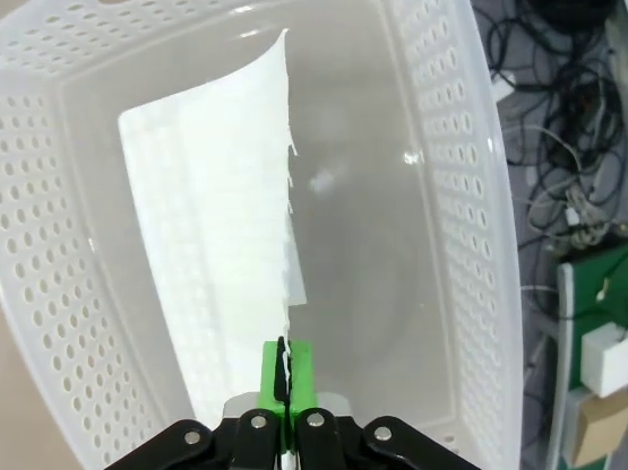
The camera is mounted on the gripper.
How far is it from the spot at (388,182) over to the spot at (583,372)? Measure in cm. Number only. Answer: 112.7
Work out which of the spot at (238,299) and the spot at (263,450) is closer to the camera. Answer: spot at (263,450)
For this image, is the camera closer to the spot at (302,78) or not, when compared with the spot at (583,372)? Answer: yes
Is the spot at (388,182) less than 40 centimeters out from the lens? Answer: yes
